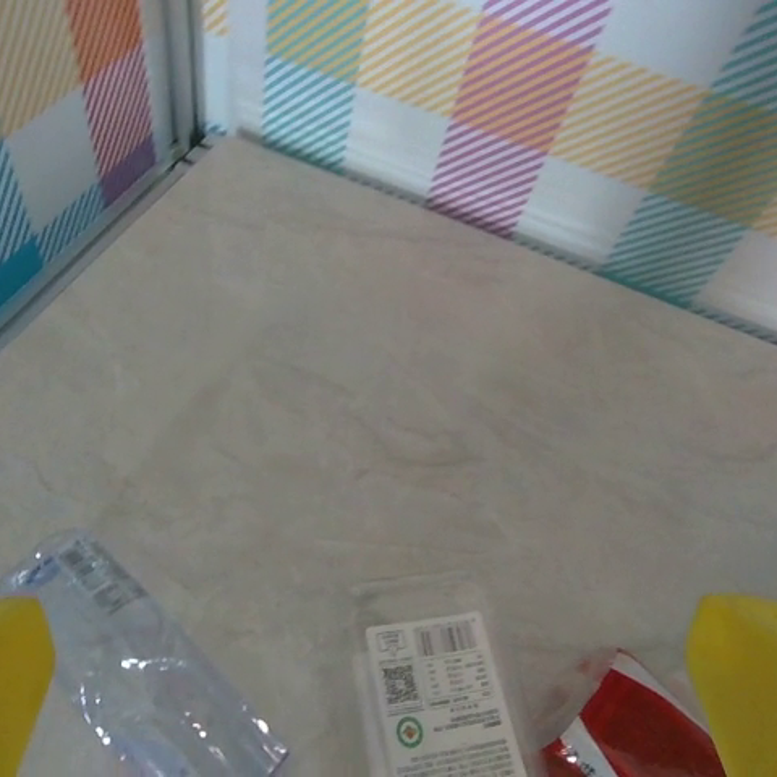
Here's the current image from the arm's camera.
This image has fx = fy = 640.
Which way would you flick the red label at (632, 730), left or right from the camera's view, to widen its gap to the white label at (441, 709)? Right.
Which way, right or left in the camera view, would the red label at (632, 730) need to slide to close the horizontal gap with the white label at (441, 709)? Left.
